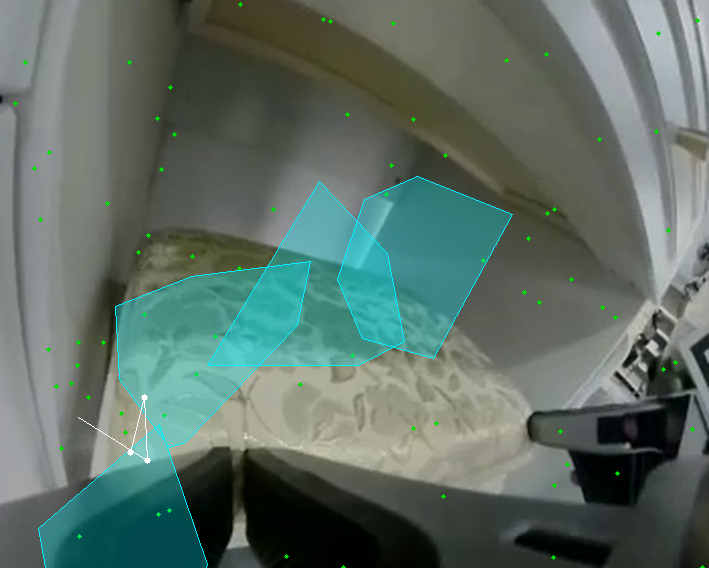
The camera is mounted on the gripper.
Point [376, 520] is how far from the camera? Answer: About 2 inches.
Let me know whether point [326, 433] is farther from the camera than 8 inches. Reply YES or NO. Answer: NO.
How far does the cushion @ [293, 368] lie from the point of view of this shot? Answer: About 5 inches.
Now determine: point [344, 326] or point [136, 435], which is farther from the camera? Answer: Point [344, 326].
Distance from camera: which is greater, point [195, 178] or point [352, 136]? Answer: Point [352, 136].
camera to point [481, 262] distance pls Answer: About 24 inches.
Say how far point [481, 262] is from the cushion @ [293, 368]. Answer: About 22 inches.
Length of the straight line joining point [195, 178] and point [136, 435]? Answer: About 23 inches.
